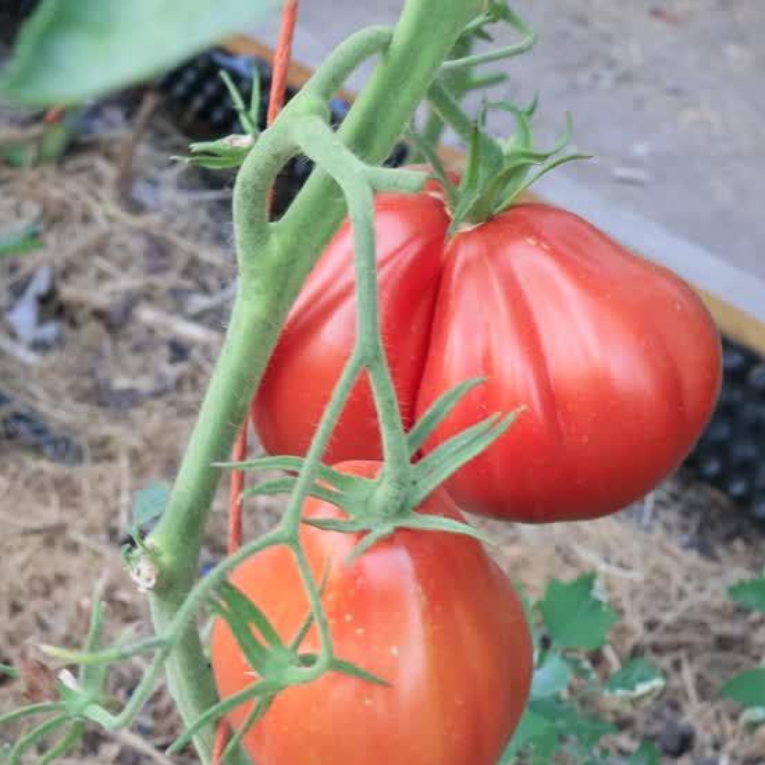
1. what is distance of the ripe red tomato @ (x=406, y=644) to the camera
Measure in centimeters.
56.8 cm
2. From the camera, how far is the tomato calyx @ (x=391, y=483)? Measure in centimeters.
53.8 cm
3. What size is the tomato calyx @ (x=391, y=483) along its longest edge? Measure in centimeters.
6.4 cm
